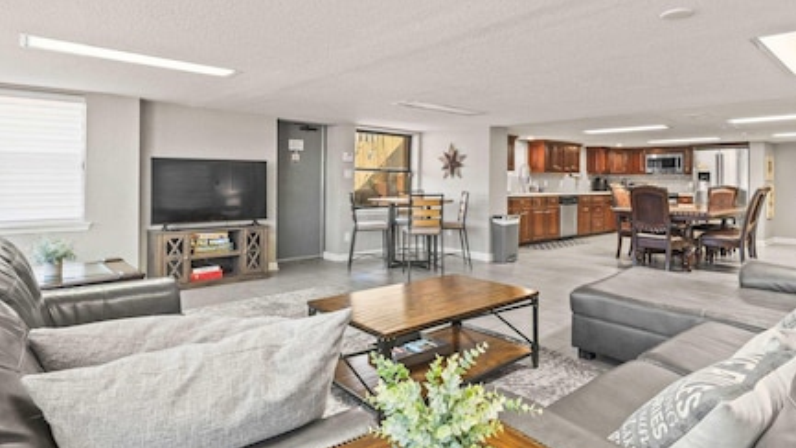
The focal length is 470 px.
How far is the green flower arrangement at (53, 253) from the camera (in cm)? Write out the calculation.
Edges: (31, 252), (75, 252)
True span ≈ 28.2 cm
Span in pixels = 75 - 31 = 44 px
Depth = focal length * true span / span in pixels = 470 * 28.2 / 44 = 301.2 cm
